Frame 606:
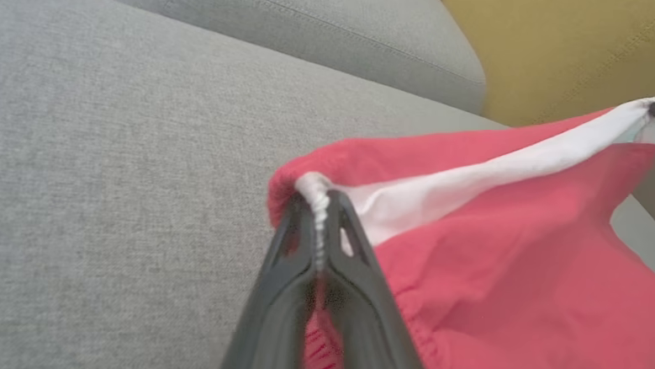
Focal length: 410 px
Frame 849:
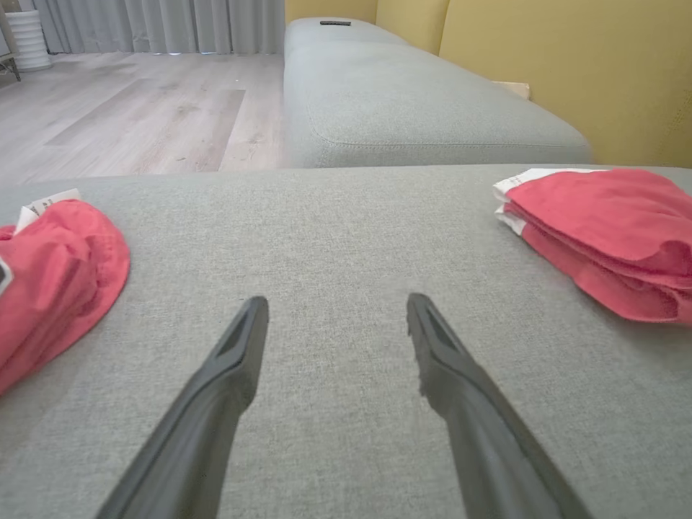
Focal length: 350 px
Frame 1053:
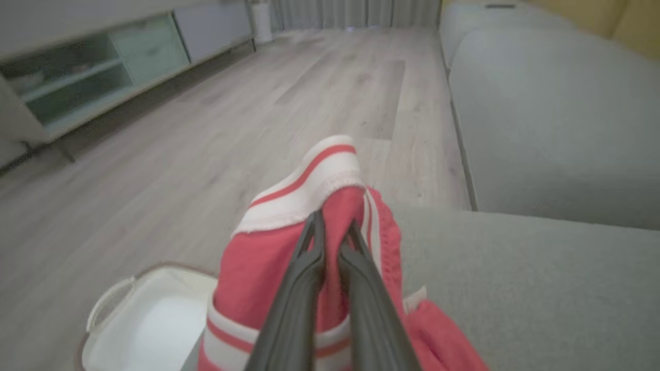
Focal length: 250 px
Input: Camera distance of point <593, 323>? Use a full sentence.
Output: Point <593, 323> lies at roughly 19.0 centimeters from the camera.
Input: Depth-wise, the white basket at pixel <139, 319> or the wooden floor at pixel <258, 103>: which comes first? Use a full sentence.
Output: Checking the white basket at pixel <139, 319> against the wooden floor at pixel <258, 103>, the one with less depth is the white basket.
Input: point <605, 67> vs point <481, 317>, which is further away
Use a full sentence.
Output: Comparing how far point <605, 67> and point <481, 317> are from the camera, the farther is point <605, 67>.
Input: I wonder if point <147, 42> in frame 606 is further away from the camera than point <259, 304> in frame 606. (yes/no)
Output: Yes.
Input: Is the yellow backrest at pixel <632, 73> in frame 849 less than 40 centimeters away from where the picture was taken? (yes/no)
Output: No.
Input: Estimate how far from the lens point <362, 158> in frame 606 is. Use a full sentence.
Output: The scene depth at point <362, 158> in frame 606 is 12.3 centimeters.
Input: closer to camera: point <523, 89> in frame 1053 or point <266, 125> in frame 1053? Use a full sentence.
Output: Between point <523, 89> in frame 1053 and point <266, 125> in frame 1053, the lens is nearest to point <523, 89> in frame 1053.
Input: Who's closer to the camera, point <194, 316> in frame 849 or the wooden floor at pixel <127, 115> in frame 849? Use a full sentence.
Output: Of point <194, 316> in frame 849 and the wooden floor at pixel <127, 115> in frame 849, the camera is closer to point <194, 316> in frame 849.
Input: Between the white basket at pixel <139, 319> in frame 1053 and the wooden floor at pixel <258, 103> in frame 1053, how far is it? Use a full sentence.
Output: Measured in 3D, the distance from the wooden floor at pixel <258, 103> in frame 1053 to the white basket at pixel <139, 319> in frame 1053 is 133.9 centimeters.
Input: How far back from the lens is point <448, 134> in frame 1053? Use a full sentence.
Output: From where the picture was taken, point <448, 134> in frame 1053 is about 112.6 centimeters away.
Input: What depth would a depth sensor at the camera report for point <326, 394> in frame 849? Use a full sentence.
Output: The camera sees point <326, 394> in frame 849 at a depth of 16.9 centimeters.
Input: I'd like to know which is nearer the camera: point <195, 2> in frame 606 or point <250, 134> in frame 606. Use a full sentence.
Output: Out of point <195, 2> in frame 606 and point <250, 134> in frame 606, closest to the camera is point <250, 134> in frame 606.
